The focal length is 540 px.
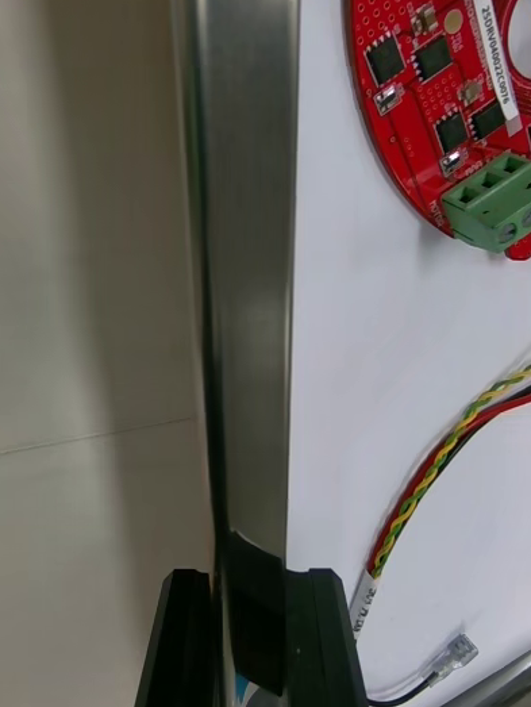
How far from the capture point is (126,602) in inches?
6.14

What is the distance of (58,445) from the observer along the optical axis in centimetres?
12.3

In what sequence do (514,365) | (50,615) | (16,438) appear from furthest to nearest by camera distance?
1. (514,365)
2. (50,615)
3. (16,438)

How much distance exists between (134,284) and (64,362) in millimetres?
23

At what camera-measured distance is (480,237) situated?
0.423 ft

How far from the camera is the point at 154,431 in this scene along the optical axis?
13.3 cm

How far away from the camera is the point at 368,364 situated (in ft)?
0.520

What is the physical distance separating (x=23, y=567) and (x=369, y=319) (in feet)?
0.367

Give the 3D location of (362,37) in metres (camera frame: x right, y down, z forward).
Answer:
(0.021, -0.068, 0.110)

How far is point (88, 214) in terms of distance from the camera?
10.2cm

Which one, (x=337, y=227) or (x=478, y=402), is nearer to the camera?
(x=337, y=227)

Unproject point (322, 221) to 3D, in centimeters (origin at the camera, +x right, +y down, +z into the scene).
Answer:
(1.4, -3.2, 12.7)

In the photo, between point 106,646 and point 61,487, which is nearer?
point 61,487

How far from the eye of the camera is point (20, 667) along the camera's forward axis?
0.152m

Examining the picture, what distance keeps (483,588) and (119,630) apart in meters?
0.158

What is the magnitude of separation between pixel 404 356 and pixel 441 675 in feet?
0.617

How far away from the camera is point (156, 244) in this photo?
111 mm
